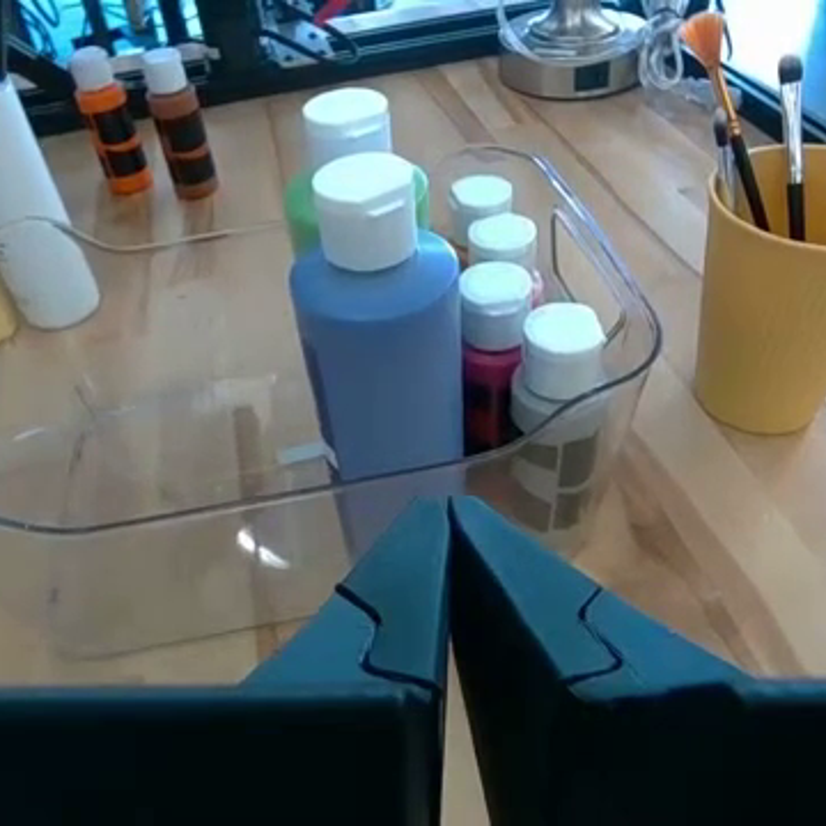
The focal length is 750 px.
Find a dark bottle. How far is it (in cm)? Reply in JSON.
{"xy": [175, 111], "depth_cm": 51.8}
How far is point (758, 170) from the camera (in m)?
0.31
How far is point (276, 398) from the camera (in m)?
0.39
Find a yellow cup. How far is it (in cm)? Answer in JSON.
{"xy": [797, 294], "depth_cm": 27.6}
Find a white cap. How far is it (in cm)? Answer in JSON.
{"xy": [363, 182], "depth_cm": 19.4}
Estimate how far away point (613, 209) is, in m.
0.49
